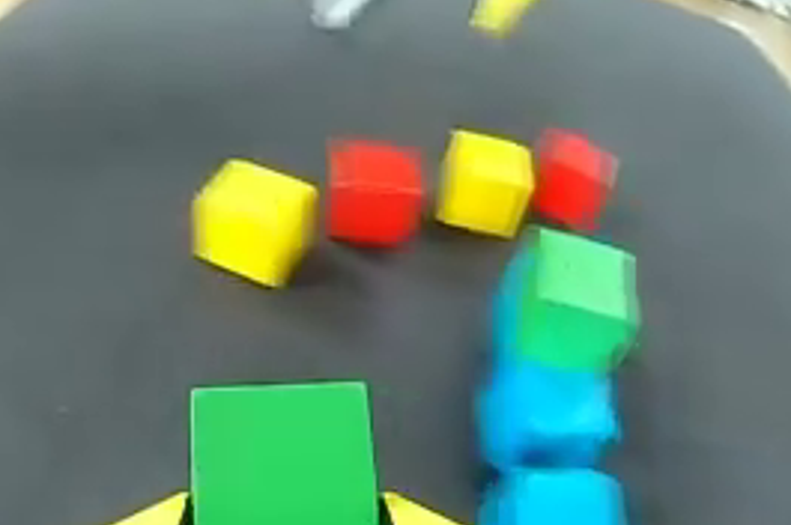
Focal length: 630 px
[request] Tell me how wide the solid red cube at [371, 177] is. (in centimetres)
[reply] 3.6 centimetres
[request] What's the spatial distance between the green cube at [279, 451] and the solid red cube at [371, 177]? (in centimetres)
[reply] 16.1 centimetres
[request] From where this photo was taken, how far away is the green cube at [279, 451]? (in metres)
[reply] 0.098 metres
